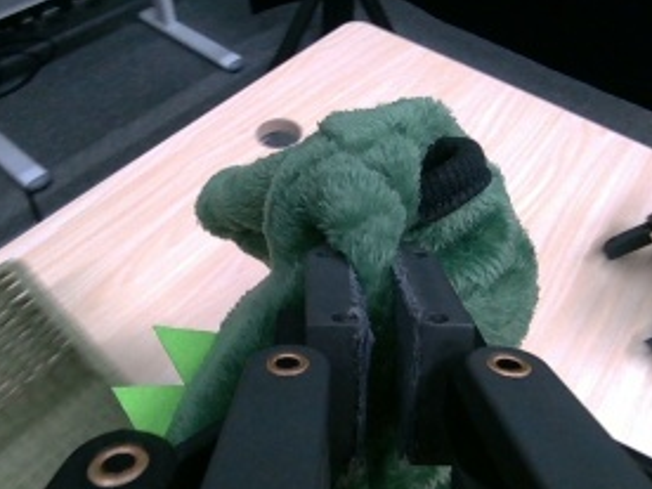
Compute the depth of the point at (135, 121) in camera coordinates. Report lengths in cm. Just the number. 155.9
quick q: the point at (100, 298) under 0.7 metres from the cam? Yes
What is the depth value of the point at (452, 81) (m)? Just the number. 0.629
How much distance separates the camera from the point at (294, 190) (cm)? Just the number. 11.2
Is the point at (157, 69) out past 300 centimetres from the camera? No
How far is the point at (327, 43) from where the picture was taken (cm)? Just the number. 67.2
